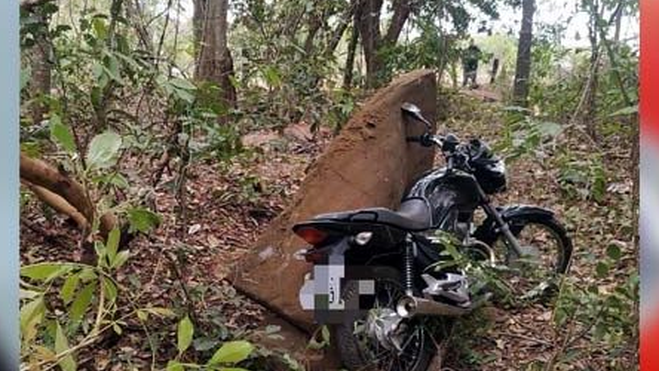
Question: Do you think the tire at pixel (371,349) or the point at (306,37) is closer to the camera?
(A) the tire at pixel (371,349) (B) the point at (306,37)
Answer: A

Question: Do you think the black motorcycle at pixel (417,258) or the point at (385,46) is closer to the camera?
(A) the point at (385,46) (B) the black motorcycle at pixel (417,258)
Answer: B

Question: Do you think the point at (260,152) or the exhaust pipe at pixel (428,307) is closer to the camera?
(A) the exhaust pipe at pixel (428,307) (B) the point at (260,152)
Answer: A

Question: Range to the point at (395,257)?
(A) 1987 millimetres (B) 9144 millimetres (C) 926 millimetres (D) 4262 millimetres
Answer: D

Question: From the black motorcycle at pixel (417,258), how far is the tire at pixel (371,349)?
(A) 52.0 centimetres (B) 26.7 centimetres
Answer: A

